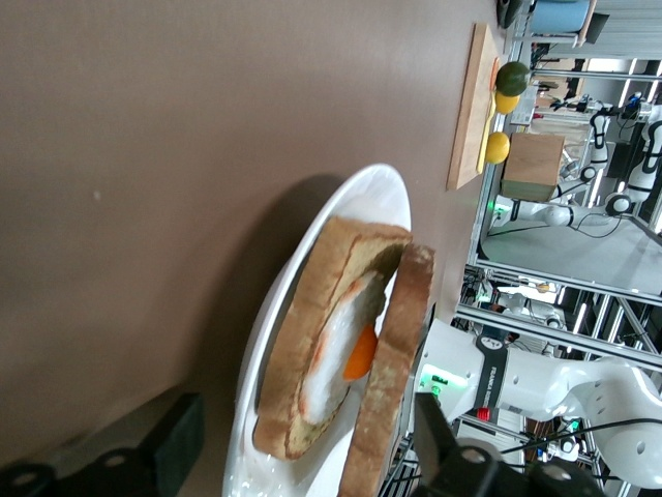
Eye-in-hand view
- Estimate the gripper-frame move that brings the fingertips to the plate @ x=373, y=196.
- Right by 3.2 centimeters / up by 8.8 centimeters / forward by 6.6 centimeters
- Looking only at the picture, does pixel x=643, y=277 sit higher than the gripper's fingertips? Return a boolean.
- True
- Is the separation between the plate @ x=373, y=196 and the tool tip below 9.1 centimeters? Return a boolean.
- False
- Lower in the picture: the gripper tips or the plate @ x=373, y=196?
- The gripper tips
